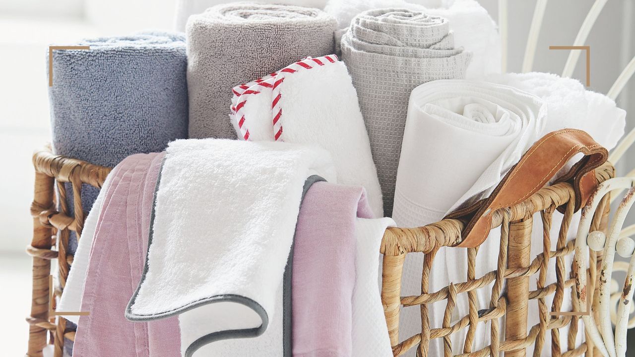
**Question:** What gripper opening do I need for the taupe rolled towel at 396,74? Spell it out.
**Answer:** Twelve centimetres

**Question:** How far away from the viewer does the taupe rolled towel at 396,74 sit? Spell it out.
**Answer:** Eighty-eight centimetres

